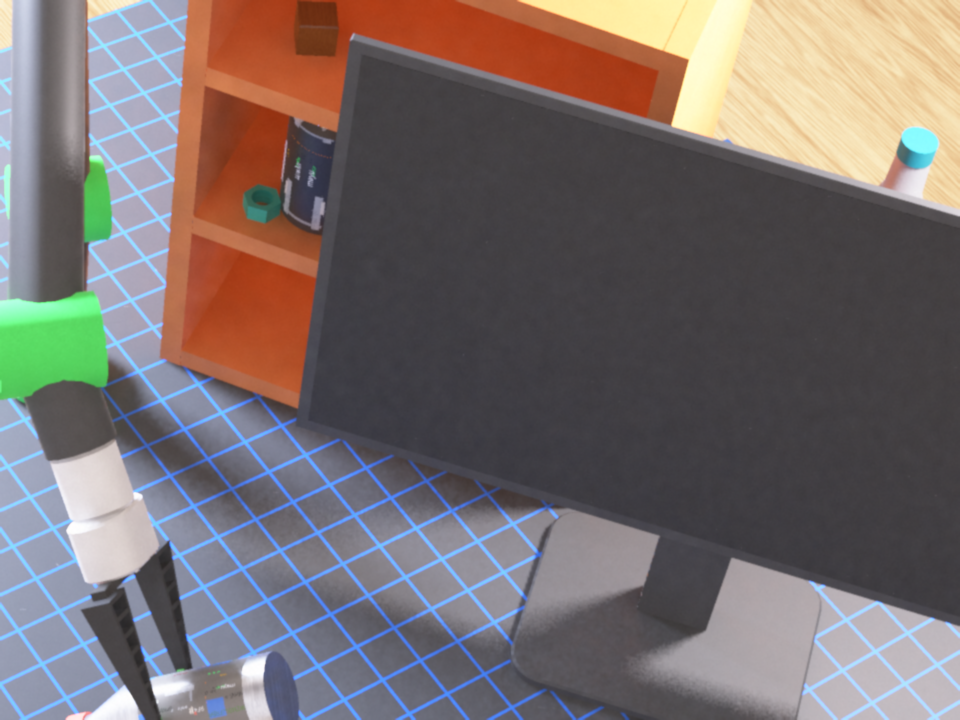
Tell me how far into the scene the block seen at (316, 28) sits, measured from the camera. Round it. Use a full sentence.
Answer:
The distance between the lens and the block seen at (316, 28) is 1.9 meters.
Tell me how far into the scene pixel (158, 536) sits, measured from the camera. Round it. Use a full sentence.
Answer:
The distance between the lens and pixel (158, 536) is 2.0 meters.
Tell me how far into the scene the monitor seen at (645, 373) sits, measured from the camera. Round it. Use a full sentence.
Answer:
The distance between the lens and the monitor seen at (645, 373) is 1.8 meters.
